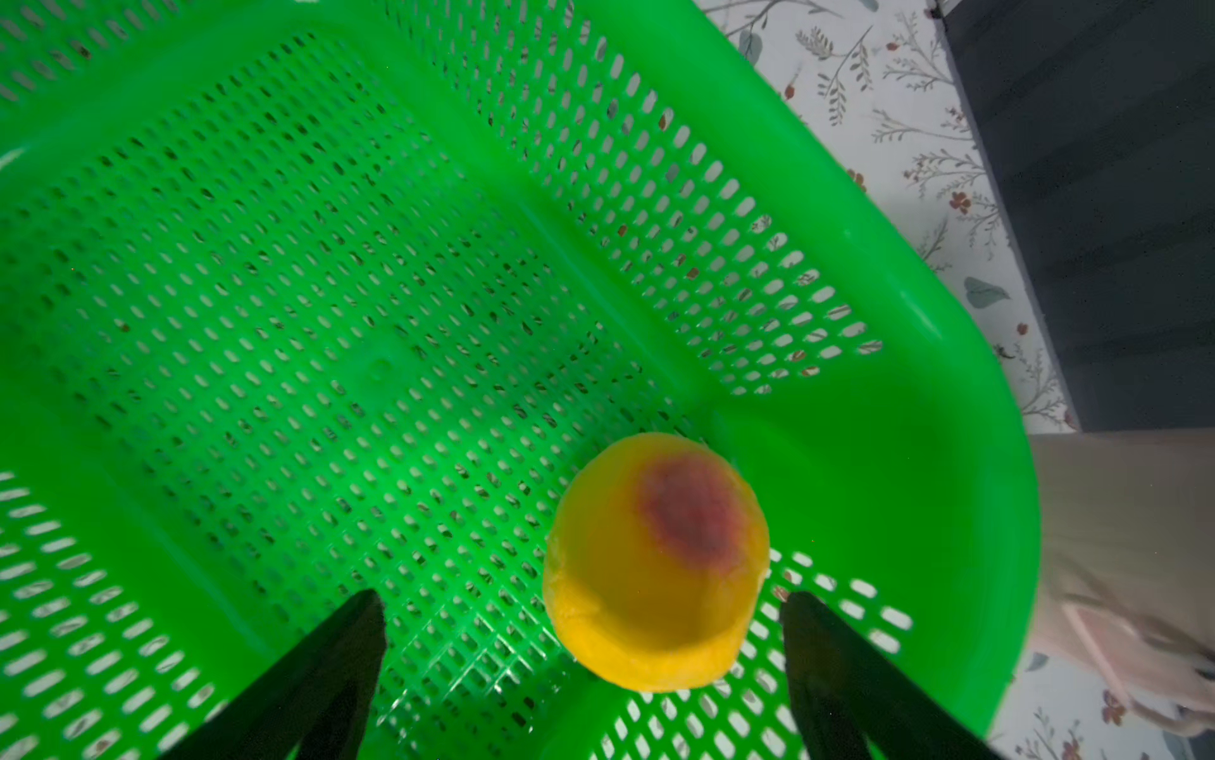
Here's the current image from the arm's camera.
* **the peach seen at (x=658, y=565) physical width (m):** 0.062
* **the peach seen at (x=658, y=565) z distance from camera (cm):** 11.5
